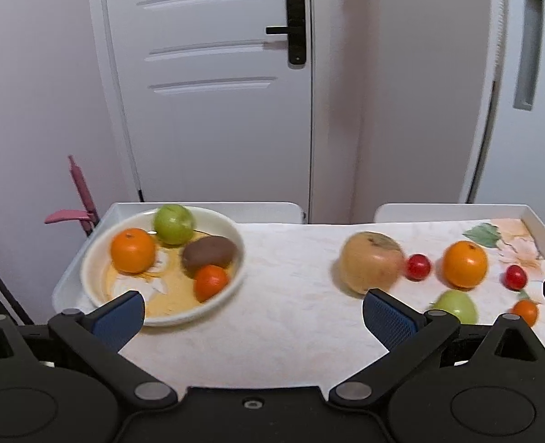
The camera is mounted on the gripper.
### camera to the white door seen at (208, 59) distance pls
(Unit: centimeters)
113.2

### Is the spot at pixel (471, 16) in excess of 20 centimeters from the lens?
yes

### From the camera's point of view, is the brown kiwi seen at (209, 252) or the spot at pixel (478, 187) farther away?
spot at pixel (478, 187)

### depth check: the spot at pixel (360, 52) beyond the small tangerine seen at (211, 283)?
yes

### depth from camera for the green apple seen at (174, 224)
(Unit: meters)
0.411

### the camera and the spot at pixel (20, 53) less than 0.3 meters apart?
no

